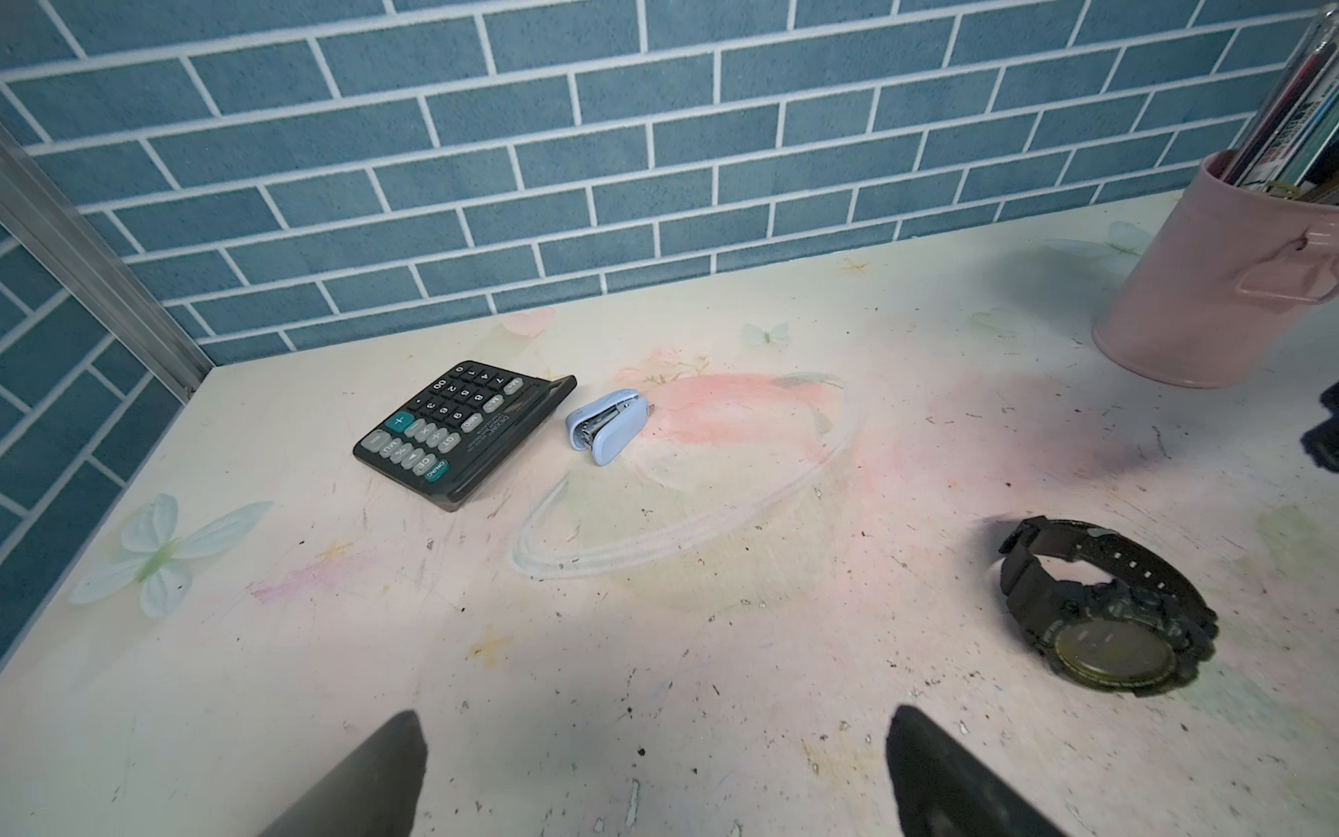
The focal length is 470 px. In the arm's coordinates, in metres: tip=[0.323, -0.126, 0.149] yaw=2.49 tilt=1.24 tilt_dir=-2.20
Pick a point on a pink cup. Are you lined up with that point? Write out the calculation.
Pink cup: pixel (1192, 323)
Spot straight below the gripper: (673, 825)
Error right in the image ≈ 0.341 m
Error up in the image ≈ 0.234 m
Image right, in the arm's axes = (cos(yaw), sin(yaw)) = (cos(2.49), sin(2.49)) = (-0.795, 0.606)
Image up, in the arm's axes = (-sin(yaw), cos(yaw)) = (-0.606, -0.795)
Move = error right · image right + error up · image up = 0.341 · (-0.795, 0.606) + 0.234 · (-0.606, -0.795) = (-0.413, 0.021) m
Target = tip + move = (0.323, -0.126) + (-0.413, 0.021) = (-0.090, -0.105) m
Distance to move = √((-0.413)² + 0.021²) = 0.414 m
Lined up (within 0.02 m)? 0.414 ≥ 0.02, so no
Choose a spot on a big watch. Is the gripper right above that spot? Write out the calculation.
Big watch: pixel (1123, 635)
Spot straight below the gripper: (673, 825)
Error right in the image ≈ 0.194 m
Error up in the image ≈ 0.055 m
Image right, in the arm's axes = (cos(yaw), sin(yaw)) = (cos(2.49), sin(2.49)) = (-0.795, 0.606)
Image up, in the arm's axes = (-sin(yaw), cos(yaw)) = (-0.606, -0.795)
Move = error right · image right + error up · image up = 0.194 · (-0.795, 0.606) + 0.055 · (-0.606, -0.795) = (-0.188, 0.074) m
Target = tip + move = (0.323, -0.126) + (-0.188, 0.074) = (0.135, -0.052) m
Distance to move = √((-0.188)² + 0.074²) = 0.202 m
Lined up (within 0.02 m)? 0.202 ≥ 0.02, so no
